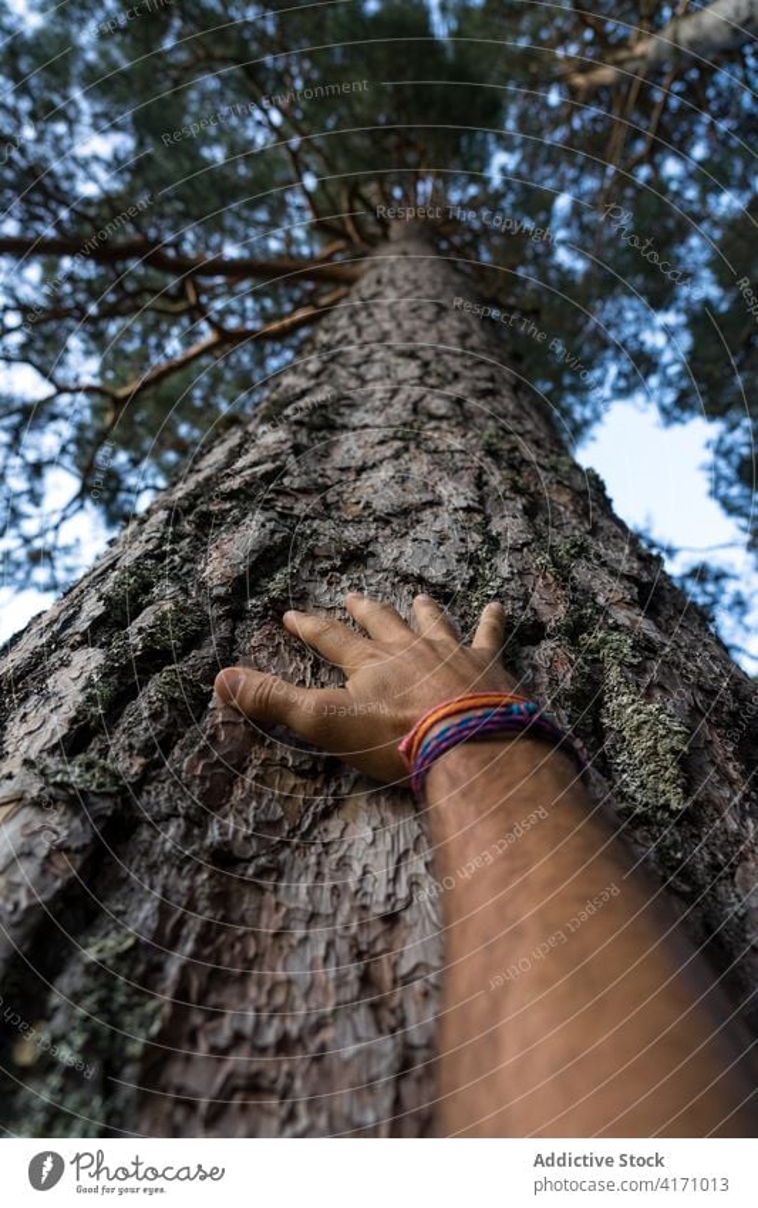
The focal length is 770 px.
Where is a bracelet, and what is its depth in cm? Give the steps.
Position in the image: (475, 727)
Endpoints: (400, 743), (548, 717)
Apparent size = √((548 − 400)² + (743 − 717)²) = 150 px
True size ≈ 6.5 cm
Distance = focal length × true size / apparent size = 770 × 6.5 / 150 = 33.4 cm
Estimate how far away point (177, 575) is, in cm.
43.7
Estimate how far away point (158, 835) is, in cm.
29.9
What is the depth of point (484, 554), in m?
0.470
